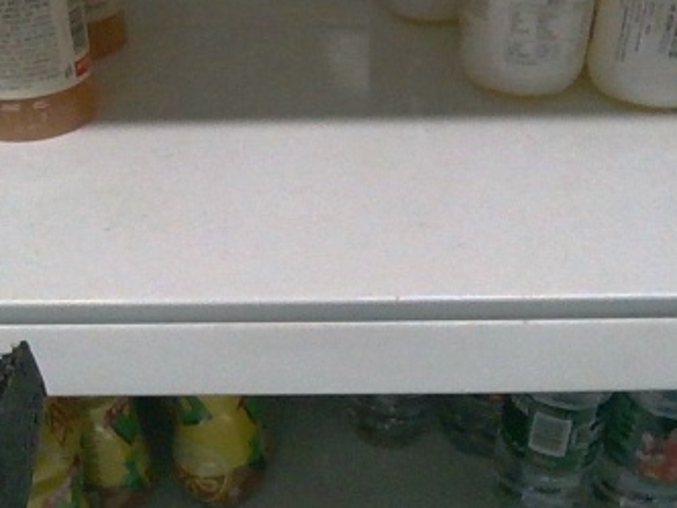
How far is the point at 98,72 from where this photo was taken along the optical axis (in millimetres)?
461

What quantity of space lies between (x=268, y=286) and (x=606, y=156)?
7.12 inches

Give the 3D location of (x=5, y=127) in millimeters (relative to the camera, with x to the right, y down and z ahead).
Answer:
(-160, -61, 381)

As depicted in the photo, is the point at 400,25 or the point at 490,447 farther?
the point at 490,447

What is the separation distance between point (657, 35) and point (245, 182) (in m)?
0.209

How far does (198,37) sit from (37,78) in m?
0.153

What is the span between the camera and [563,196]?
1.151 ft

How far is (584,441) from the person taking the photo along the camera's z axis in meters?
0.523

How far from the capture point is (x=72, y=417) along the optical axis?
43.8 centimetres

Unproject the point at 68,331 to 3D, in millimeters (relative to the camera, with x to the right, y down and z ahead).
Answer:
(-96, 28, 287)

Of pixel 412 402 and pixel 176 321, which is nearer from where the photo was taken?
pixel 176 321

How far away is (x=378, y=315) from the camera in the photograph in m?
0.294

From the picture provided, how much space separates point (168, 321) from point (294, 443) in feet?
1.137

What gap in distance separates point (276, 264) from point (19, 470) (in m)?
0.219

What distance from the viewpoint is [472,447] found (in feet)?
2.004

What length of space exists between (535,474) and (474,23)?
0.956 ft

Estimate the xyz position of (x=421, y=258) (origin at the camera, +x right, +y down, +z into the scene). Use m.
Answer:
(0.031, 0.001, 0.314)

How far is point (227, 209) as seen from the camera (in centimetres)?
34.1

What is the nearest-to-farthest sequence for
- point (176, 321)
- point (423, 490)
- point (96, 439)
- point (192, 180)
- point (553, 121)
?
point (176, 321) → point (192, 180) → point (553, 121) → point (96, 439) → point (423, 490)

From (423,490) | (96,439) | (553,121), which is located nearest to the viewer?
(553,121)

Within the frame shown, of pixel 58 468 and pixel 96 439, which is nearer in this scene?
pixel 58 468

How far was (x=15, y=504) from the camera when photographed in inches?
3.57

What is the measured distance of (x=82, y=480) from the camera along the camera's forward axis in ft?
1.547
